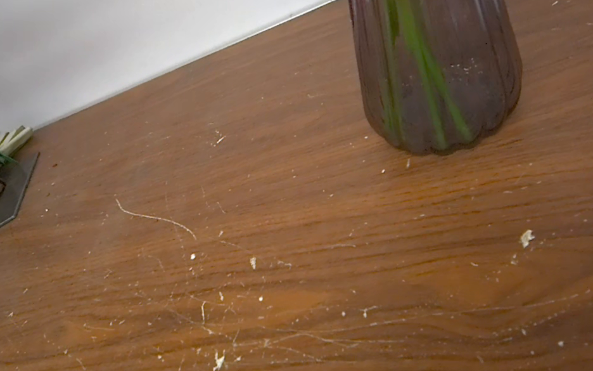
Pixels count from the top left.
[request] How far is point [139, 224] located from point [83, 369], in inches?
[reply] 5.2
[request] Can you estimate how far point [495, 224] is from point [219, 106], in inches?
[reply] 12.4
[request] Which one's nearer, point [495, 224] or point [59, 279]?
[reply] point [495, 224]
